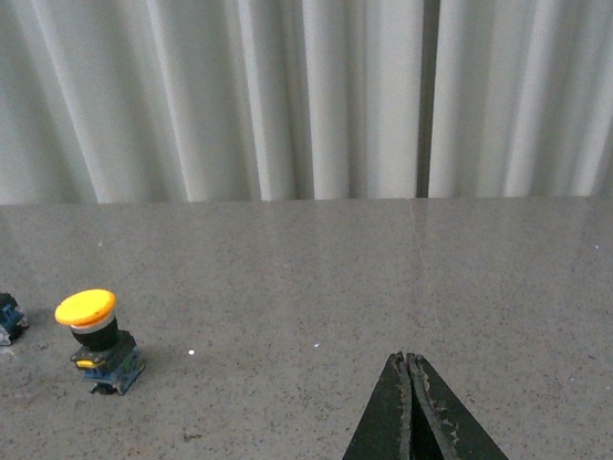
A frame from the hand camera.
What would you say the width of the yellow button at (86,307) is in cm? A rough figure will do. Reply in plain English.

The width across the yellow button at (86,307) works out to 4 centimeters.

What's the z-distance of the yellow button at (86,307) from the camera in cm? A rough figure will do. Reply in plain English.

The yellow button at (86,307) has a depth from the camera of 31 centimeters.

